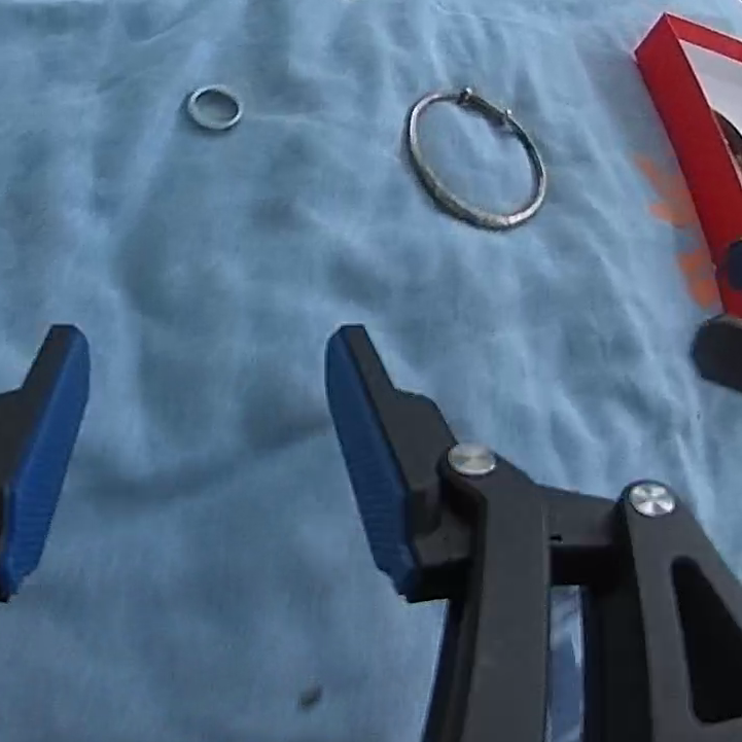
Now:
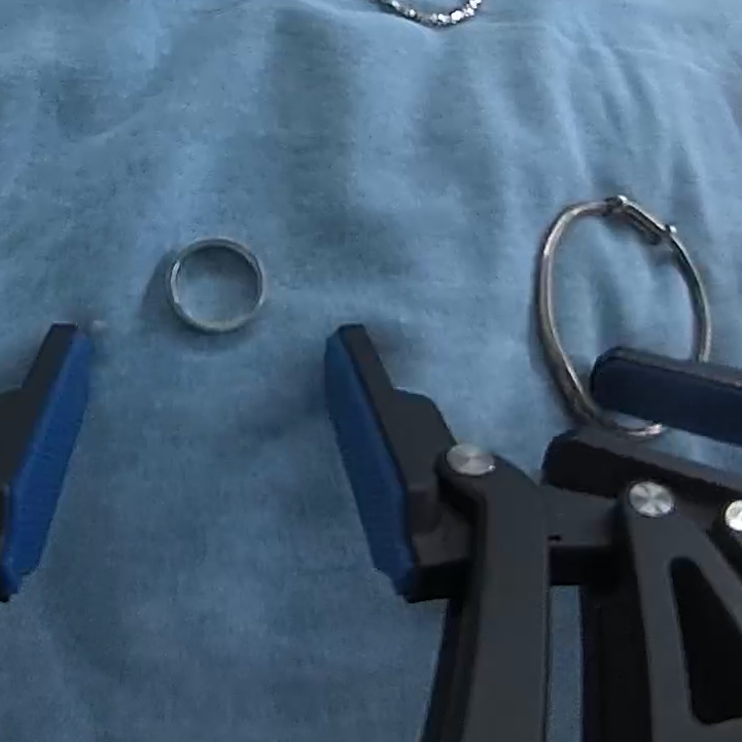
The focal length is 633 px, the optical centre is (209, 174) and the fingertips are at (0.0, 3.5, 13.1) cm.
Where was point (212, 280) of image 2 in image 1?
[211, 104]
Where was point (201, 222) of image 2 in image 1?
[206, 79]
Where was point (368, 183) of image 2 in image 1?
[300, 65]
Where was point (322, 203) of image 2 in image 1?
[274, 72]
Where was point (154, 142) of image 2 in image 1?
[182, 41]
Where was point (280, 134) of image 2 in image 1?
[251, 41]
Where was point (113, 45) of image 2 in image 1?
out of view
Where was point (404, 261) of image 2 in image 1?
[320, 102]
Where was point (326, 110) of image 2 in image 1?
[277, 30]
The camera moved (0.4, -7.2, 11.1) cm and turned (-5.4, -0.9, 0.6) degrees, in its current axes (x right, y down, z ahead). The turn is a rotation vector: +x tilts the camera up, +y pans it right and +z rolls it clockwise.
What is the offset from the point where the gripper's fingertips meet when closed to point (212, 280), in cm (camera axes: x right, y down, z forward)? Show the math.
Match in image 1: (211, 104)
Lens distortion: small
Without the rotation = (211, 104) rotated by (5.4, 0.9, -0.6) degrees = (220, 43)
Shift in y = 43 - 280 = -237 px
Pixels from centre = 43 - 174 = -131 px
Depth = (focal length * move down - pixels from centre * move ahead) / shift = (633 * (-7.2) - (-131) * 11.1) / (-237) = (-4557.6 - (-1454.1)) / (-237) = -3103.5 / (-237) = 13.1 cm
Right of the camera = (x - centre x) * depth / focal length = (212 - 209) * 13.1 / 633 = 0.1 cm
Down from the camera = (y - centre y) * depth / focal length = (280 - 174) * 13.1 / 633 = 2.2 cm
From the fingertips = (right, down, depth) - fingertips = (0.1, 2.2, 13.1) - (0.0, 3.5, 13.1) = (0.1, -1.3, 0.0) cm
Between the fingers? maybe
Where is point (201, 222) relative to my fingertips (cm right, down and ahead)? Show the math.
Match in image 1: (206, 79)
Lens distortion: small
Without the rotation = (206, 79) rotated by (5.4, 0.9, -0.6) degrees = (215, 17)
Shift in y = 17 - 222 = -205 px
Pixels from centre = 17 - 174 = -157 px
Depth = (focal length * move down - pixels from centre * move ahead) / shift = (633 * (-7.2) - (-157) * 11.1) / (-205) = (-4557.6 - (-1742.7)) / (-205) = -2814.9 / (-205) = 13.7 cm
Right of the camera = (x - centre x) * depth / focal length = (201 - 209) * 13.7 / 633 = -0.2 cm
Down from the camera = (y - centre y) * depth / focal length = (222 - 174) * 13.7 / 633 = 1.0 cm
From the fingertips = (right, down, depth) - fingertips = (-0.2, 1.0, 13.7) - (0.0, 3.5, 13.1) = (-0.2, -2.5, 0.6) cm
Between the fingers? no
